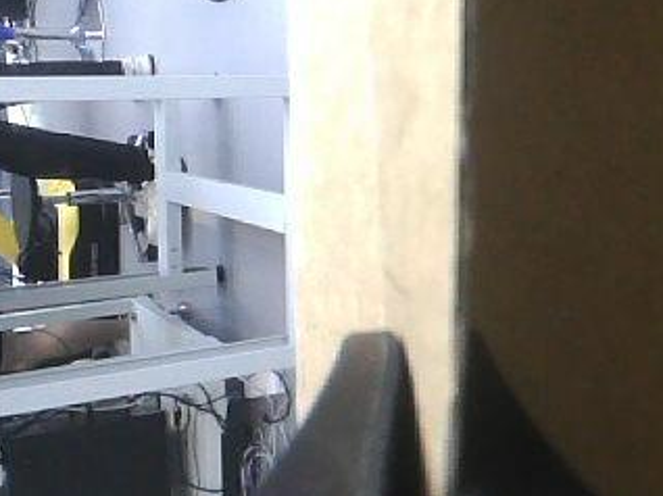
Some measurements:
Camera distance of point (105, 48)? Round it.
approx. 3.4 m

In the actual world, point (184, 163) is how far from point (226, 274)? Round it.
approx. 0.3 m

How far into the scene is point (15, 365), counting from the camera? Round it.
approx. 3.0 m

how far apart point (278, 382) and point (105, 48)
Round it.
approx. 1.5 m

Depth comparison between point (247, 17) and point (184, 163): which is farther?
point (184, 163)

